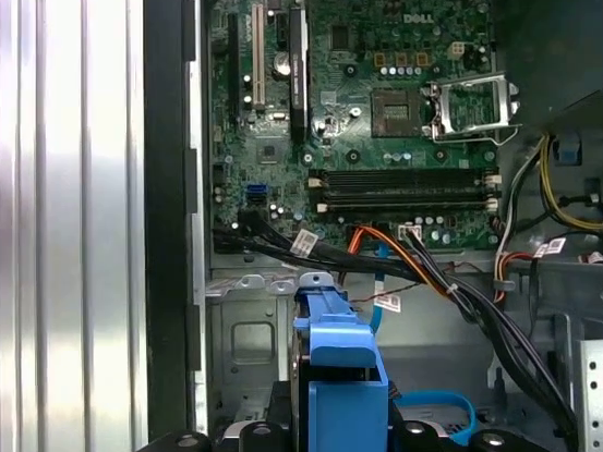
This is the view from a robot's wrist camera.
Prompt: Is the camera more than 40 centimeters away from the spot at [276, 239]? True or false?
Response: false

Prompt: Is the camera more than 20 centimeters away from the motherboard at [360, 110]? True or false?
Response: true

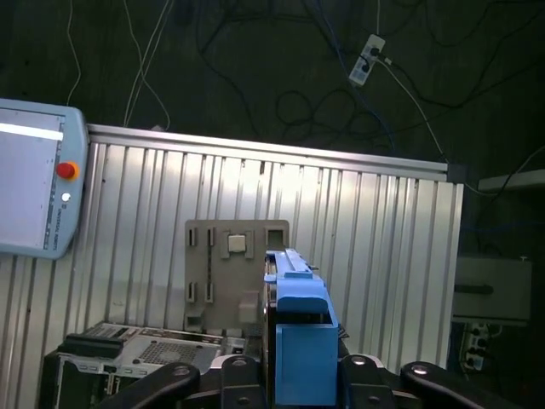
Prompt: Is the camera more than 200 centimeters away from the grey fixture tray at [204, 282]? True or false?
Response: false

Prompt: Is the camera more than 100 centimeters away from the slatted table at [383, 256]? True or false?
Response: false

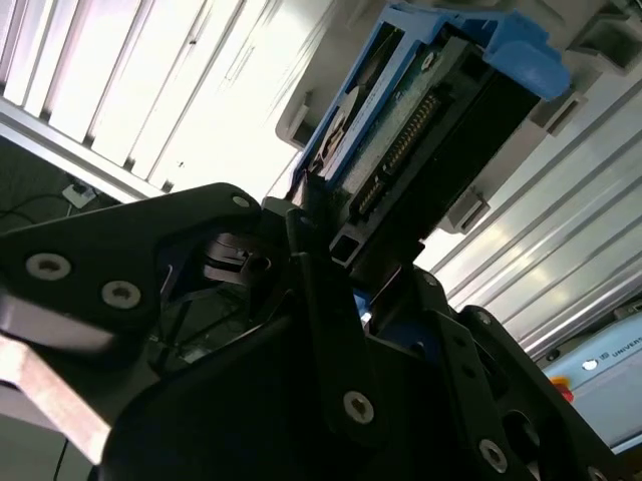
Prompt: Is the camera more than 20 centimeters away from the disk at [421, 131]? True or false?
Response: false

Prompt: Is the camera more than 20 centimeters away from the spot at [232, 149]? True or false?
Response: true

